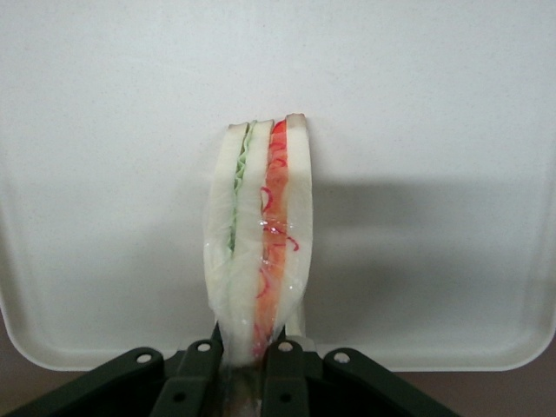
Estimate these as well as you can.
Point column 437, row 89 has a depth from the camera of 194 mm.
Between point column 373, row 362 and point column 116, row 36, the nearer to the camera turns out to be point column 373, row 362.
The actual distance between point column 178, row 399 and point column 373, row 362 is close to 60 mm.
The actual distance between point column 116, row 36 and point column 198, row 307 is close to 178 mm.
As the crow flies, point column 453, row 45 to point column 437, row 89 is 24 mm.
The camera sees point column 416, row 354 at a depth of 243 mm.
